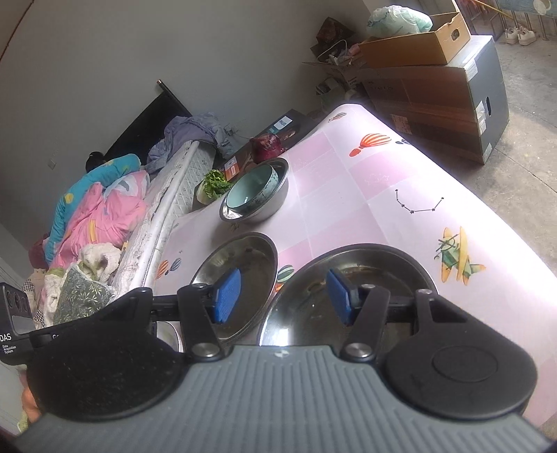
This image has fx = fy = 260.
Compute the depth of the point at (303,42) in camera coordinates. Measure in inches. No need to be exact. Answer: Roughly 65 in from the viewpoint.
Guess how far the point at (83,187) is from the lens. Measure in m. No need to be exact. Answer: That's 1.04 m.
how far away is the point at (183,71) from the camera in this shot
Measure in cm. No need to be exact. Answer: I'd estimate 166 cm.
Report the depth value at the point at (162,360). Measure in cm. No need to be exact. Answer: I'd say 5 cm.
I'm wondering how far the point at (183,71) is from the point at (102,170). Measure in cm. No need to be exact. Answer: About 100 cm, straight-line.
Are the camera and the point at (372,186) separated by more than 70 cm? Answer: no
